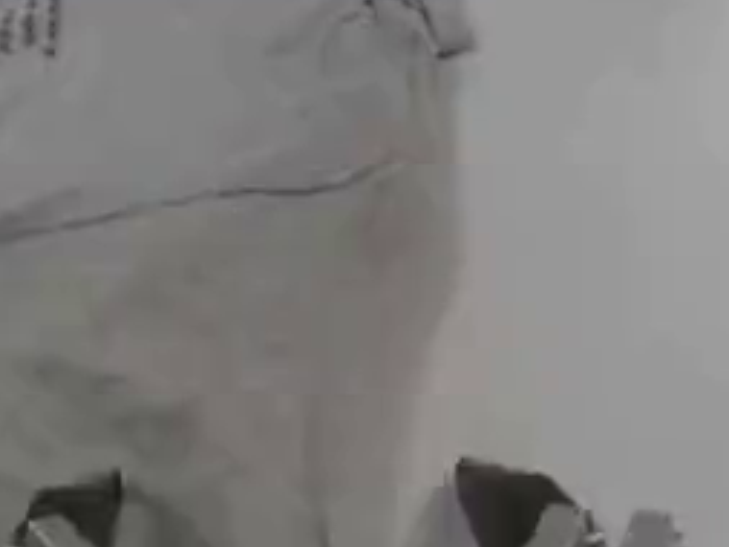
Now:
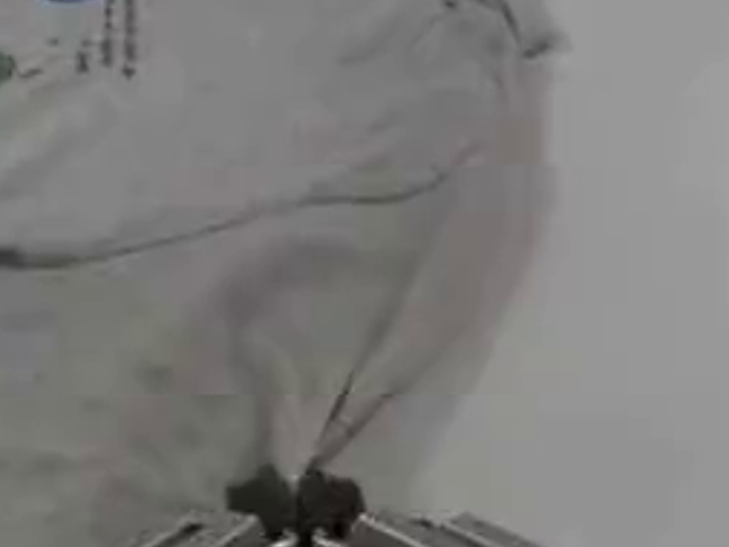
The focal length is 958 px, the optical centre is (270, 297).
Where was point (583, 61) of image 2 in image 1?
[495, 61]
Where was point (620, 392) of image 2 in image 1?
[516, 387]
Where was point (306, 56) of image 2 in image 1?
[229, 44]
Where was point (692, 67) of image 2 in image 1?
[603, 75]
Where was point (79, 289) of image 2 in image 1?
out of view
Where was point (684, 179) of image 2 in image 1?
[589, 183]
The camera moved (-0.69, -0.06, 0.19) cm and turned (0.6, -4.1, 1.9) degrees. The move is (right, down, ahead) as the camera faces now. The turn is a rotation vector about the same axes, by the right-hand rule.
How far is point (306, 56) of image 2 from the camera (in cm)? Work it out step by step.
Same point in image 1: (229, 44)
Lens distortion: small
With the camera's turn undone = (229, 44) rotated by (-0.6, 4.1, -1.9) degrees = (289, 55)
Shift in x = 289 - 306 = -17 px
Pixels from centre = 289 - 270 = 19 px
Depth = (focal length * move right - pixels from centre * move ahead) / shift = (958 * (-0.69) - 19 * 0.19) / (-17) = (-661.02 - 3.61) / (-17) = -664.63 / (-17) = 39.1 cm
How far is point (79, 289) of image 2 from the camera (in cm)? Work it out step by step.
Same point in image 1: out of view, so can't triangulate
Depth ≈ 29.7 cm
